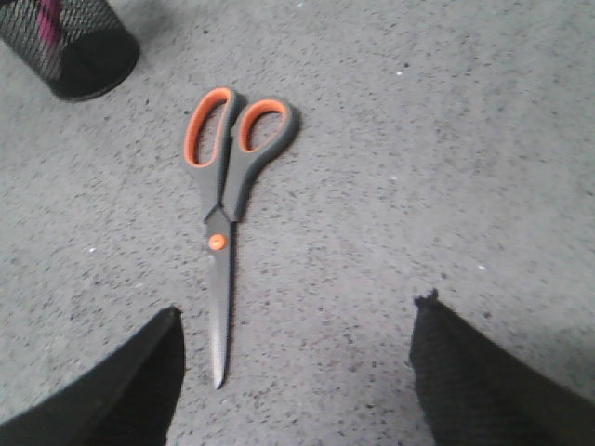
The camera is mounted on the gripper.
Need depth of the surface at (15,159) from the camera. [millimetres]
349 mm
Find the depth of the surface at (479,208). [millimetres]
250 mm
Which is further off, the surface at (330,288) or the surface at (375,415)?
the surface at (330,288)
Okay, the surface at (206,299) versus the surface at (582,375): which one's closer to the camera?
the surface at (582,375)
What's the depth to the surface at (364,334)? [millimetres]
231 mm
